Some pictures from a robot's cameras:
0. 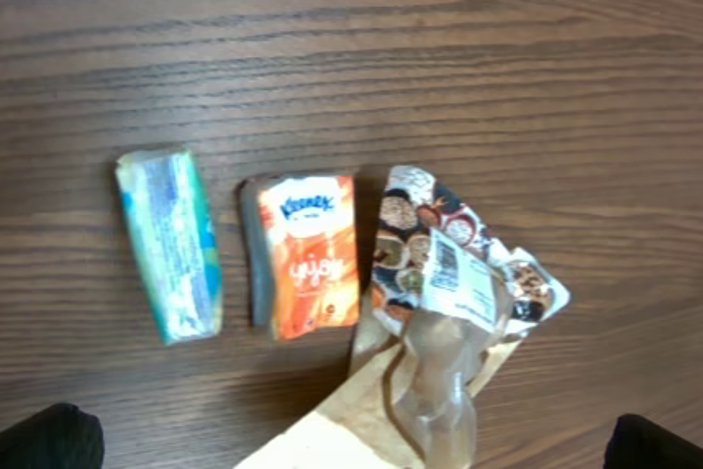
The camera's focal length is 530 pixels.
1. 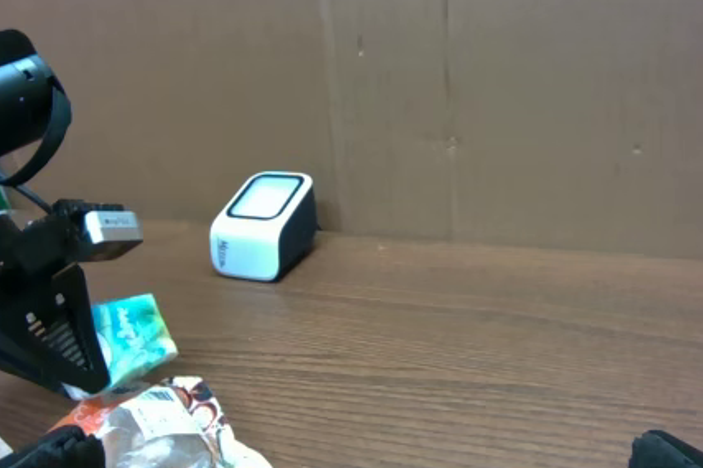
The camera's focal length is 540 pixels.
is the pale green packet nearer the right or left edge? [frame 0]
Left
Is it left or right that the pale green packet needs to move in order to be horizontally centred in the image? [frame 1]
Right
